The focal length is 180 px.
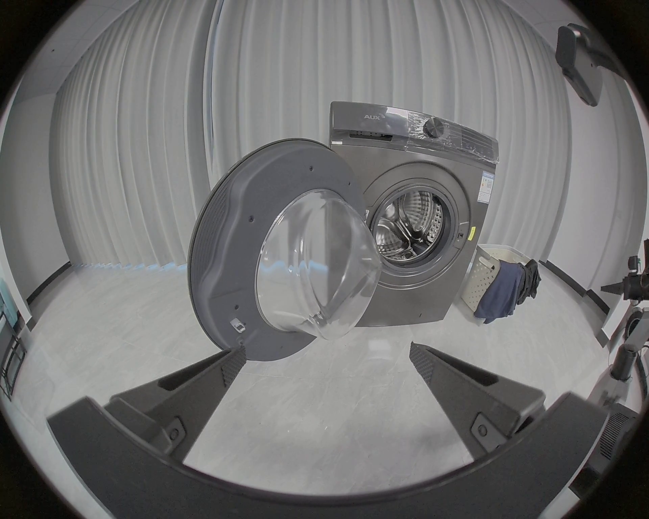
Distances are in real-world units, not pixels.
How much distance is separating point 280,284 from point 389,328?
2.302 ft

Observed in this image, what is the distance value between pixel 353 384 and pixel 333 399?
3.61 inches

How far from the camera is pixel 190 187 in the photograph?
2.893 ft

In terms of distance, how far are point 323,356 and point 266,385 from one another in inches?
9.57

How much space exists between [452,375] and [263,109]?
3.900 ft

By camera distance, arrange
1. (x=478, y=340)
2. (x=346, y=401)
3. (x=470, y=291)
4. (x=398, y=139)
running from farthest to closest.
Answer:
(x=470, y=291)
(x=478, y=340)
(x=346, y=401)
(x=398, y=139)

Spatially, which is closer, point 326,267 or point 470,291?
point 326,267

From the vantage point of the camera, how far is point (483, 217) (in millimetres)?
507

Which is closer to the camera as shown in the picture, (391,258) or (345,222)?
(345,222)

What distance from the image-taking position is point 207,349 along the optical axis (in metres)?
0.626

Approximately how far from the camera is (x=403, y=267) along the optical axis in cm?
62.9

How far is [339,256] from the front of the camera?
30.2cm

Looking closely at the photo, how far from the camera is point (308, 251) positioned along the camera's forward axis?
0.252 meters

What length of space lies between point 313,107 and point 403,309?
1.101m

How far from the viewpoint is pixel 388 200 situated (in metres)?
0.503

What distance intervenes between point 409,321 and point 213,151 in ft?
4.530

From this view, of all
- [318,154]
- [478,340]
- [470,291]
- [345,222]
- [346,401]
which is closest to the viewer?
[318,154]

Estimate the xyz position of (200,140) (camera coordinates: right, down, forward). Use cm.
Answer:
(-75.6, -72.6, 80.7)

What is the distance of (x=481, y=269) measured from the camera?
0.749 meters

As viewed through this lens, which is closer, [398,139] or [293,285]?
[293,285]

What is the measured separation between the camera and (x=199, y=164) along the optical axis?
0.867 meters

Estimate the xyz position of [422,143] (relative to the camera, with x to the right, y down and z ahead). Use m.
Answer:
(0.281, -0.332, 0.406)

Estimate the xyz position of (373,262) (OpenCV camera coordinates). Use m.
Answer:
(0.105, 0.007, 0.370)
